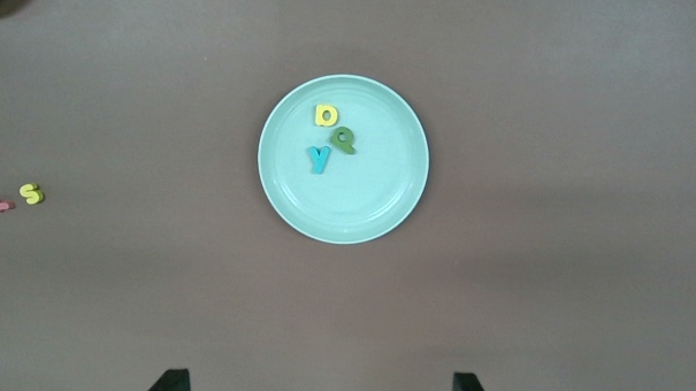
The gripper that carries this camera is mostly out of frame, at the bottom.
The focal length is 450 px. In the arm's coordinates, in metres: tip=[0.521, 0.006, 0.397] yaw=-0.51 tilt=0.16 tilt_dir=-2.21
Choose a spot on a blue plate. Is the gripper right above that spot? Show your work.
Blue plate: at (341, 184)
Spot straight below the gripper: (349, 182)
Offset right in the picture ≈ -0.010 m
Offset up in the picture ≈ -0.002 m
Picture right, in the arm's axes = (cos(yaw), sin(yaw)) = (cos(-0.51), sin(-0.51)) = (0.873, -0.488)
Picture up, in the arm's axes = (-sin(yaw), cos(yaw)) = (0.488, 0.873)
Move = offset right × picture right + offset up × picture up = -0.010 × (0.873, -0.488) + (-0.002) × (0.488, 0.873) = (-0.010, 0.003) m
Target = tip + move = (0.521, 0.006) + (-0.010, 0.003) = (0.511, 0.009) m
Length of the move = √((-0.010)² + 0.003²) = 0.010 m
Lined up (within 0.02 m)? 0.010 < 0.02, so yes
